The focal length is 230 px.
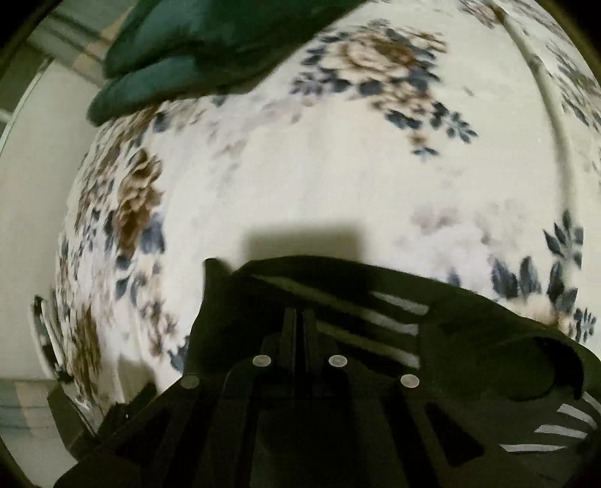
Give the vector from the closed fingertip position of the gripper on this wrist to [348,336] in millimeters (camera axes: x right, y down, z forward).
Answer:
(30, 16, 8)

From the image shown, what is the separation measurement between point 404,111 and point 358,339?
7.24 inches

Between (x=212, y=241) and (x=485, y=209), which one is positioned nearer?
(x=485, y=209)

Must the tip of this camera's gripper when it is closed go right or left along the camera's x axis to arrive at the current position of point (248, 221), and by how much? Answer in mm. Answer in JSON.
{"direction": "left", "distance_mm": 44}

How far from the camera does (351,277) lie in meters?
0.147

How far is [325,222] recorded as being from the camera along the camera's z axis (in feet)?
0.543

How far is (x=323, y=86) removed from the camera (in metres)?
0.187

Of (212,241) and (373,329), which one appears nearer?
(373,329)

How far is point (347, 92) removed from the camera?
17.6 cm

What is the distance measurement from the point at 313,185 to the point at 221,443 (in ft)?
0.558

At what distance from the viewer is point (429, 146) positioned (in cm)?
14.4

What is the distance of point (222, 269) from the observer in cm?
18.8

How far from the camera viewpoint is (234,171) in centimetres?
20.9

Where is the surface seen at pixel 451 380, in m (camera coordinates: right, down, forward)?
(0.094, 0.078, 0.105)

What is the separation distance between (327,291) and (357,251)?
0.111 ft

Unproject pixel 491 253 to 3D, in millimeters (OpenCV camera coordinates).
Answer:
(130, 0, 118)

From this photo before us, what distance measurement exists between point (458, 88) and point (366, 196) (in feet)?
0.521

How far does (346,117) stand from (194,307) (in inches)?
8.70

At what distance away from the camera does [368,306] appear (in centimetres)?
13.9

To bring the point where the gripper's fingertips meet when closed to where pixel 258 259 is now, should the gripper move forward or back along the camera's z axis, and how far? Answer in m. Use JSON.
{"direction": "forward", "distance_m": 0.050}

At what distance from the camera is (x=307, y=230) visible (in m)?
0.169

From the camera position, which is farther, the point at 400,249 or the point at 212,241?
the point at 212,241

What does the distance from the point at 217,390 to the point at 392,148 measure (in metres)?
0.185

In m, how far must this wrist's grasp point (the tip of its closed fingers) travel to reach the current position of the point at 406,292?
0.067

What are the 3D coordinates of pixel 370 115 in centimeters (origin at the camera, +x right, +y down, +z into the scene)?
(6.0, -11.8, 16.5)
